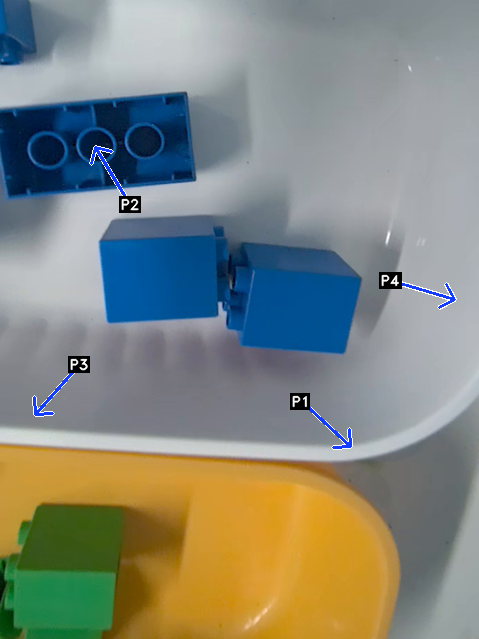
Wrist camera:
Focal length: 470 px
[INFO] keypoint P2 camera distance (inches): 6.1
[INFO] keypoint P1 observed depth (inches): 6.3
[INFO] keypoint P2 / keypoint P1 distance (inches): 5.0
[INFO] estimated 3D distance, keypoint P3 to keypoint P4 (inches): 5.3
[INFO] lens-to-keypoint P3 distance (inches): 6.1
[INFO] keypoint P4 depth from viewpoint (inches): 6.5
